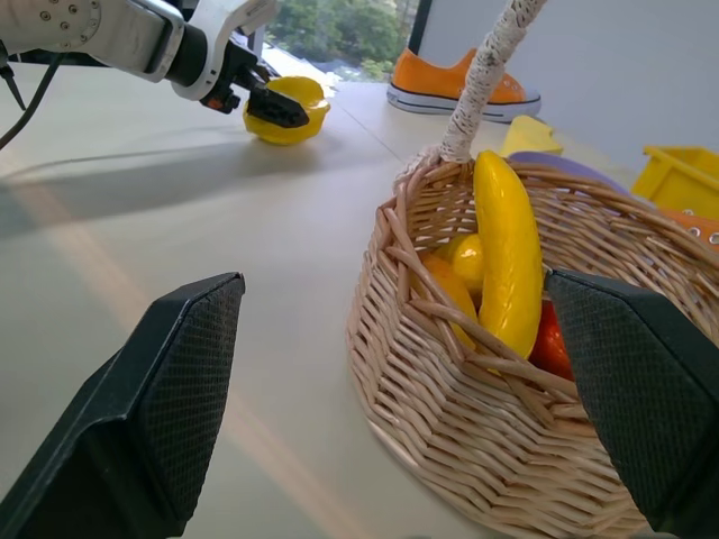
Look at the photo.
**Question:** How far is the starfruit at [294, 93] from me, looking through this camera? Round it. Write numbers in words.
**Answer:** Forty-nine centimetres.

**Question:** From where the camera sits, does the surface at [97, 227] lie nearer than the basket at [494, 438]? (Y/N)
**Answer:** N.

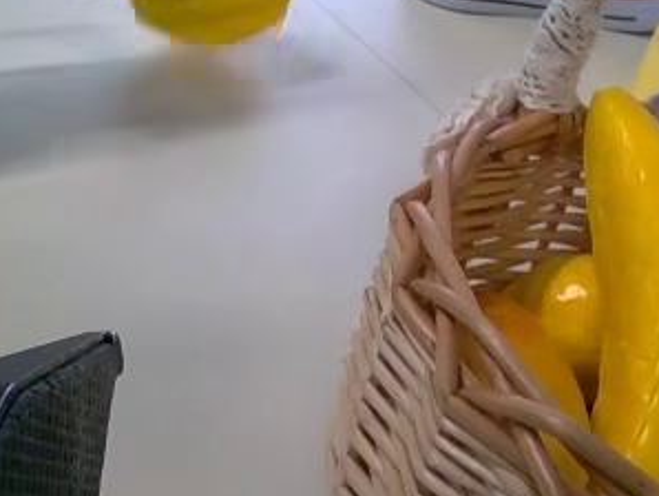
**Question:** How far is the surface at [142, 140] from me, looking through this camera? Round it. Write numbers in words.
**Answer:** Forty-three centimetres.

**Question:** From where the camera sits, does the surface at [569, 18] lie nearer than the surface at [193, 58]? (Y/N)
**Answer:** Y.

